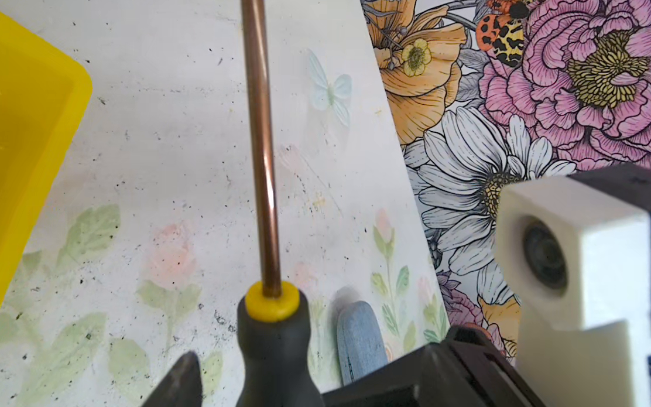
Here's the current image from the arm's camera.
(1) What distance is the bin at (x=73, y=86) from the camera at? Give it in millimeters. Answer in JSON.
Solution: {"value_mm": 208}
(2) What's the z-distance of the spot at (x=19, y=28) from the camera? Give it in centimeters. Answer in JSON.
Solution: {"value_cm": 19.4}
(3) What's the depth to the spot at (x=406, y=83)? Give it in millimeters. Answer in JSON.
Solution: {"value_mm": 680}
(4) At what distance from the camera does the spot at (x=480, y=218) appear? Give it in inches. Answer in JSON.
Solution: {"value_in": 25.5}
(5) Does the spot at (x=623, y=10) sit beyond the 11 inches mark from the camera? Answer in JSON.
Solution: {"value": true}
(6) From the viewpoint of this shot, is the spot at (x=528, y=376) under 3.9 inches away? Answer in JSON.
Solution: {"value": false}
